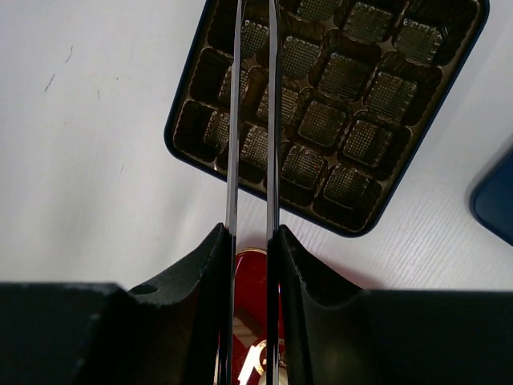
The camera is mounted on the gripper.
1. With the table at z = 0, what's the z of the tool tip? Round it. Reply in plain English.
The tool tip's height over the table is 15 cm.
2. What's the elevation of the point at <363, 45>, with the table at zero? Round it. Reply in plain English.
Relative to the table, the height of the point at <363, 45> is 5 cm.
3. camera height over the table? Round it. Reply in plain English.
The camera is 29 cm above the table.
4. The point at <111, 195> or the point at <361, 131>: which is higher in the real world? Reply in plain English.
The one that's higher is the point at <361, 131>.
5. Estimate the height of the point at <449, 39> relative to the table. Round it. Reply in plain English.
The point at <449, 39> is 4 cm above the table.
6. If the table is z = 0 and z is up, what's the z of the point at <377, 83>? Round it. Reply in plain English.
Relative to the table, the height of the point at <377, 83> is 2 cm.
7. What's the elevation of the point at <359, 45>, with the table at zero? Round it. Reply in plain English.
Measured up from the table, the point at <359, 45> is at 5 cm.
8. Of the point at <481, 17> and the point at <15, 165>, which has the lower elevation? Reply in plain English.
The one that's lower is the point at <15, 165>.
